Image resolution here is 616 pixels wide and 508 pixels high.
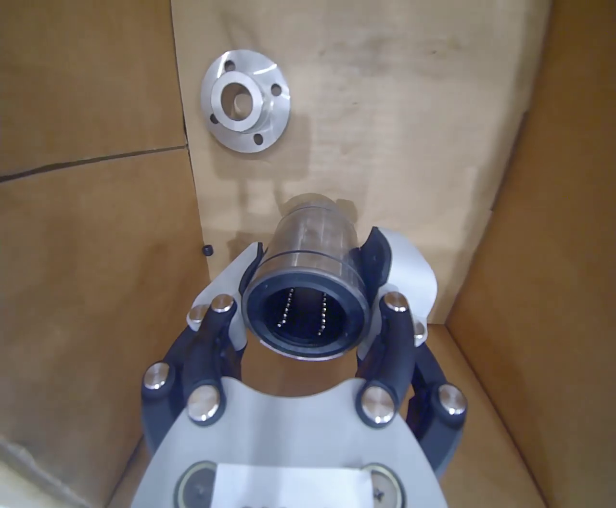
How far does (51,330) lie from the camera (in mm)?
79

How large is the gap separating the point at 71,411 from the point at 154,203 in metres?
0.102

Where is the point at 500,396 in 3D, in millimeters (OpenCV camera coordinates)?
(136, 97, 137)

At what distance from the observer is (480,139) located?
0.446 feet

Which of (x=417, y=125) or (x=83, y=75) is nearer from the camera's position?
(x=83, y=75)

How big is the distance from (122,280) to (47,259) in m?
0.037

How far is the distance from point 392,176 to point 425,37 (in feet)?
0.255

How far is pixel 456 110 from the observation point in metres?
0.130

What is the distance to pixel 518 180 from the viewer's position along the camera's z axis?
0.441ft

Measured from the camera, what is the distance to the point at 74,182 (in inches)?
3.33

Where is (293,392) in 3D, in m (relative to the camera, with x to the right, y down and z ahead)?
(-0.001, 0.097, 0.153)

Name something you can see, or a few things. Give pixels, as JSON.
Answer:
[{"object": "flange", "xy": [246, 110]}, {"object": "steel linear bearing", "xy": [308, 289]}]

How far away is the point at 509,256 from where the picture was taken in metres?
0.140

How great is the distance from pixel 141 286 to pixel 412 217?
17.8cm

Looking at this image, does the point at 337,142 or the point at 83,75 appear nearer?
the point at 83,75

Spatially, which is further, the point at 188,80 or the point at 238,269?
the point at 188,80

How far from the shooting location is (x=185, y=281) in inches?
6.69

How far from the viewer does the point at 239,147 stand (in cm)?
14.9
